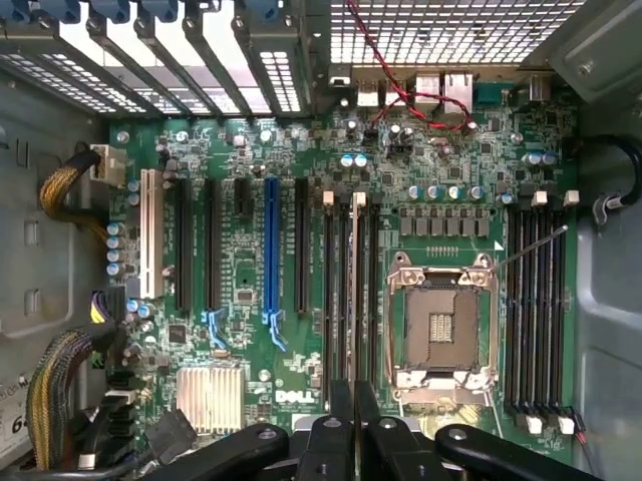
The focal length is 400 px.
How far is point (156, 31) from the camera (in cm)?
16.5
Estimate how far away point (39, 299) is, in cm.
22.0
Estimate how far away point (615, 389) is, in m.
0.232
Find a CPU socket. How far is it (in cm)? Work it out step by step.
Location: (441, 321)
Edges: (440, 397), (442, 267)
Span in pixels = √((442 − 440)² + (397 − 267)²) = 130 px
Actual span ≈ 8.7 cm
Distance from the camera = focal length × actual span / span in pixels = 400 × 8.7 / 130 = 26.8 cm
